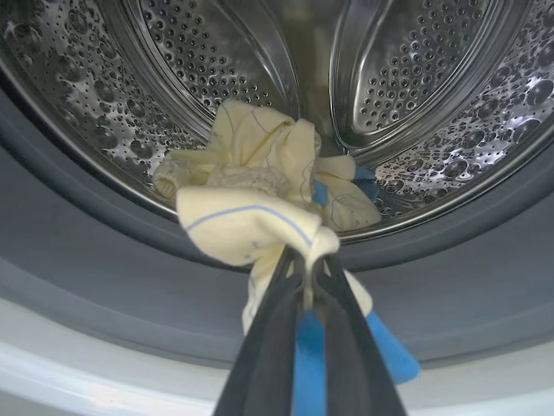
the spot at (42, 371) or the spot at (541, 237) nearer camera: The spot at (541, 237)
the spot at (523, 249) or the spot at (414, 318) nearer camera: The spot at (523, 249)
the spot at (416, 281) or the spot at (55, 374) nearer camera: The spot at (416, 281)
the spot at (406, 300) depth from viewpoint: 140 mm
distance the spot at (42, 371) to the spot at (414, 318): 233 mm
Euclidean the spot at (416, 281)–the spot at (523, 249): 50 mm
